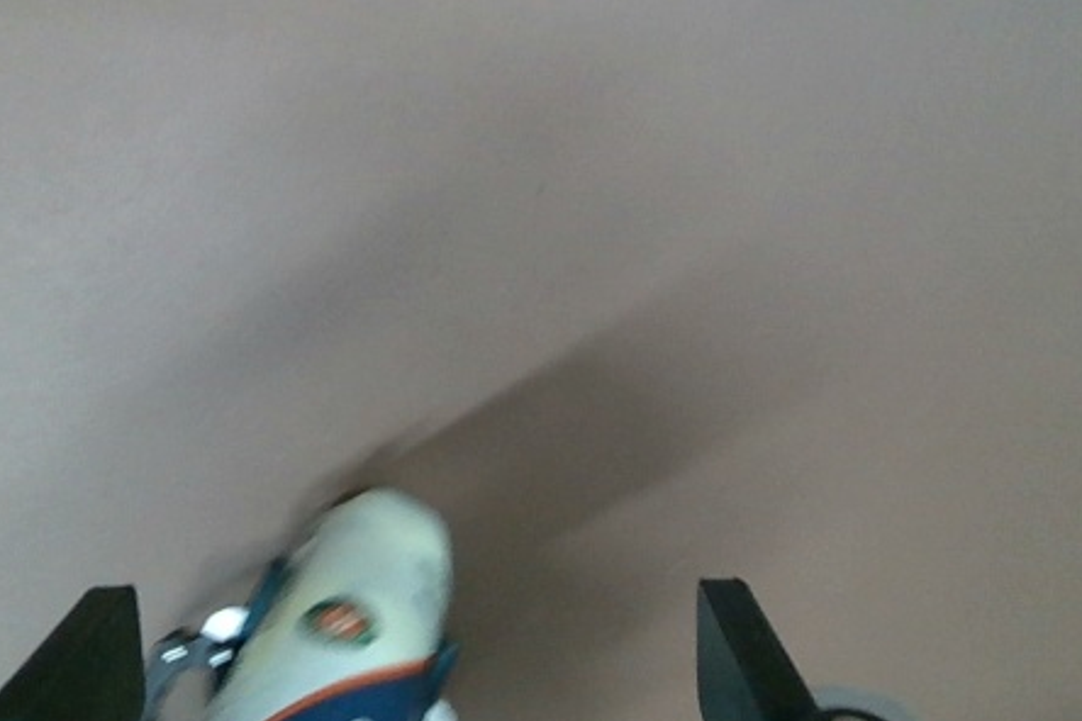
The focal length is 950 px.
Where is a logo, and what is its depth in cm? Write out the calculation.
Location: (339, 622)
Endpoints: (306, 615), (373, 626)
Span in the image = sqrt((373 - 306)^2 + (626 - 615)^2) = 68 px
Actual span: about 2.7 cm
Depth = focal length * actual span / span in the image = 950 * 2.7 / 68 = 37.7 cm
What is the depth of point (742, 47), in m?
0.385
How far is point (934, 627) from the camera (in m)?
0.466
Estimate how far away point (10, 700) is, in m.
0.116
